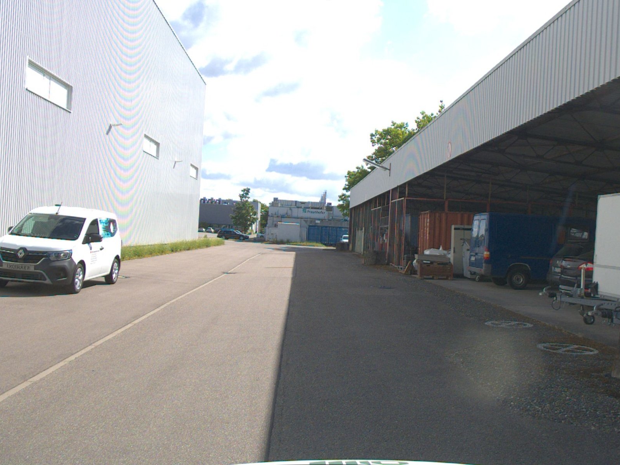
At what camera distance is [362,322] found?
434 inches

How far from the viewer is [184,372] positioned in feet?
23.5

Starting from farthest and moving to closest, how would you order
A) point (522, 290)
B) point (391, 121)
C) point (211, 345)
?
point (391, 121) > point (522, 290) > point (211, 345)

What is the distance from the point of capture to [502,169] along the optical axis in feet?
107

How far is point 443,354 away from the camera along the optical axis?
828 cm

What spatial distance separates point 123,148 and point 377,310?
2415 cm

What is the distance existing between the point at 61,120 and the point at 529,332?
2048cm

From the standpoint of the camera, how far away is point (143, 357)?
7.74 m

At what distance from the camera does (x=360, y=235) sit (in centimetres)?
5104

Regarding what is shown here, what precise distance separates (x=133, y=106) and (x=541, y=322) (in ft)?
93.3

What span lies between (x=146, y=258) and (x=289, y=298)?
1575 cm

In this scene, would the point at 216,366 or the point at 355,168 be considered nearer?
the point at 216,366

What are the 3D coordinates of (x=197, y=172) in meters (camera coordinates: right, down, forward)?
(-10.36, -5.26, 57.97)

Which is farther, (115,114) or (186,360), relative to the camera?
(115,114)

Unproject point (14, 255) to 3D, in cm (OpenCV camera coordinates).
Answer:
(-603, 46, 1295)

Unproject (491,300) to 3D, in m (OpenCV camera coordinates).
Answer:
(4.40, 1.58, 15.03)

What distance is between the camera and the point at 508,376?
23.0ft

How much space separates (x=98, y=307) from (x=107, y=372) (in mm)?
5159

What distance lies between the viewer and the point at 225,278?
69.6ft

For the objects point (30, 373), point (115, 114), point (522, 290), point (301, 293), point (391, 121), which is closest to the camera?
point (30, 373)

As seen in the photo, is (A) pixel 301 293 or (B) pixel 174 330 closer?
(B) pixel 174 330

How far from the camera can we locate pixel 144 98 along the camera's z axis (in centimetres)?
3732

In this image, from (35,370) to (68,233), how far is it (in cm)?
897
